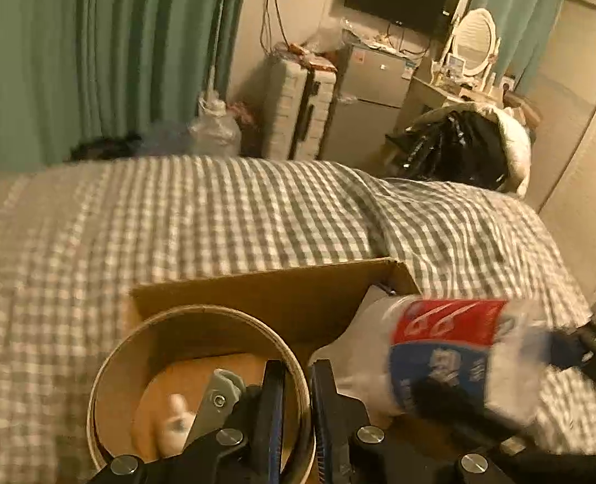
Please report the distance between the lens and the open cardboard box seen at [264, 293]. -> Roughly 257 millimetres.
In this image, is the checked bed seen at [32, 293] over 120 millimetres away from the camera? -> yes
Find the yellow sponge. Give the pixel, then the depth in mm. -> This photo doesn't show any yellow sponge.
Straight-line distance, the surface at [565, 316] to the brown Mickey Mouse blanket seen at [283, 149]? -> I don't see any brown Mickey Mouse blanket in this image.
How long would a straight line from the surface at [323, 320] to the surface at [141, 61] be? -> Roughly 1998 millimetres in a straight line.
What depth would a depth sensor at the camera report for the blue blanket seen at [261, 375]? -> I can't spot any blue blanket.
